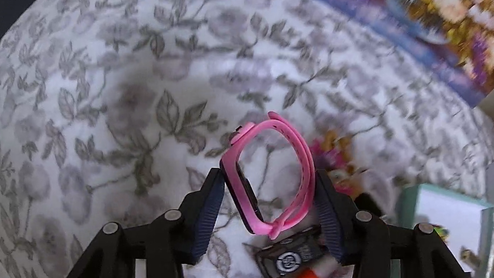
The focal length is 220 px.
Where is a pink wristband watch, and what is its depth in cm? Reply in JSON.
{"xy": [240, 190], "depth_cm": 11.1}
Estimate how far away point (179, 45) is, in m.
0.259
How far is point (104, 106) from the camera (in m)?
0.200
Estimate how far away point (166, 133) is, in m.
0.206
